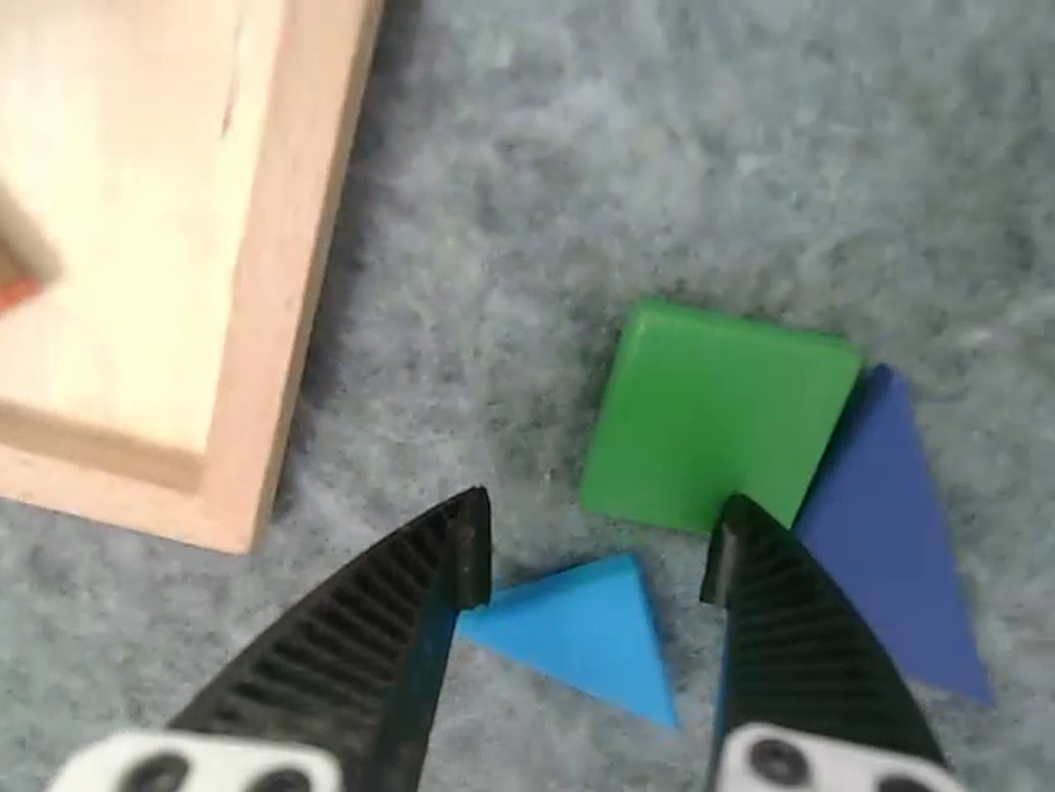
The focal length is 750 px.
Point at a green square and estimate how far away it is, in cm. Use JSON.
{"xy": [717, 414], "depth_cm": 11.3}
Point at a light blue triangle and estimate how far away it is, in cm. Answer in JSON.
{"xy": [587, 627], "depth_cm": 13.1}
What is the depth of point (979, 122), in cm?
10.5
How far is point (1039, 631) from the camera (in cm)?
14.1
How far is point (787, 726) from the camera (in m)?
0.079
